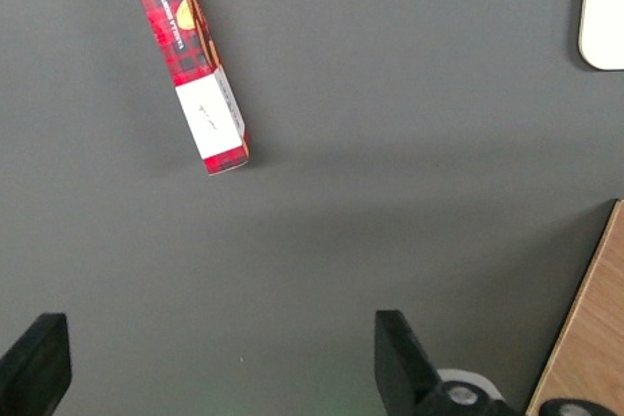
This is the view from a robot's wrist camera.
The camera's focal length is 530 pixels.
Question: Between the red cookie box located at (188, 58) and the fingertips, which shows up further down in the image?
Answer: The fingertips

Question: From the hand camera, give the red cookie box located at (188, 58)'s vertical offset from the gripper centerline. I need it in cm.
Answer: 7.8 centimetres up

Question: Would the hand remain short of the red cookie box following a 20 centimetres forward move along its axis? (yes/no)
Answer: Yes

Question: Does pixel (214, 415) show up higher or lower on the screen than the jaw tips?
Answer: Lower

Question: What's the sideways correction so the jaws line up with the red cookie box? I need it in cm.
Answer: 5.0 centimetres to the left

